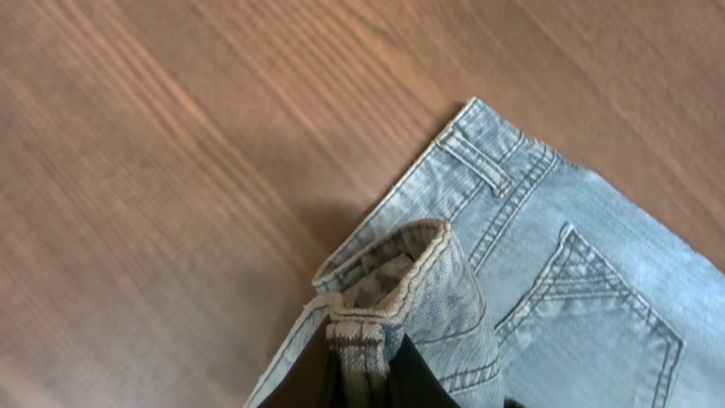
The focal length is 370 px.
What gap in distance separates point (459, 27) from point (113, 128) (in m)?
0.224

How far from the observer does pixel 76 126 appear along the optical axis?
0.209m

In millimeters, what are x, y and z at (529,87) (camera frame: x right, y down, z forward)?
(112, -79, 247)

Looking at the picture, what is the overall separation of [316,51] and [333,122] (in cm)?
4.7

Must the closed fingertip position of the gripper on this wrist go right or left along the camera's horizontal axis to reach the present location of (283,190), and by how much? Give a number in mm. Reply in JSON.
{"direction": "left", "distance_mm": 47}

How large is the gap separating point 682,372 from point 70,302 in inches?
14.65

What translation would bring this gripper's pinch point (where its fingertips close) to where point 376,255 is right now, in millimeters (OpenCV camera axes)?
(8, -5, 116)

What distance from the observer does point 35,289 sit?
0.198m

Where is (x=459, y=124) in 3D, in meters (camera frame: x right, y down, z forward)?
(0.061, -0.052, 0.235)

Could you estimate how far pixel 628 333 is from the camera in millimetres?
232

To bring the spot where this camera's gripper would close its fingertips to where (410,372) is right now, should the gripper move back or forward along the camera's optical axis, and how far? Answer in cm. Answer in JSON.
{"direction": "back", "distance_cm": 3.0}

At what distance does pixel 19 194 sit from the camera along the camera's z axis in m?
0.202

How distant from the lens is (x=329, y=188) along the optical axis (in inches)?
8.80

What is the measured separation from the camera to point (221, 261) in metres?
0.212

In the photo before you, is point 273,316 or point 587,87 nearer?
point 273,316

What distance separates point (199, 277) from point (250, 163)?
0.235 feet

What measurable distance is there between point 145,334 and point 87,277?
0.045 meters

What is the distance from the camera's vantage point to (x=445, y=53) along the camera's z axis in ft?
0.794

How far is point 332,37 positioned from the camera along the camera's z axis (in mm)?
233

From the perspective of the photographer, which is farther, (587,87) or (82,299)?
(587,87)

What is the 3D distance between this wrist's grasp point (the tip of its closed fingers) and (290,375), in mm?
34

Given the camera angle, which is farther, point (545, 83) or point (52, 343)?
point (545, 83)

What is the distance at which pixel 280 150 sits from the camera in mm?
222

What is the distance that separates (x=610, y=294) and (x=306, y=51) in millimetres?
246

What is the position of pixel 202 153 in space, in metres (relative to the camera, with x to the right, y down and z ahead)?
(-0.095, -0.030, 0.216)
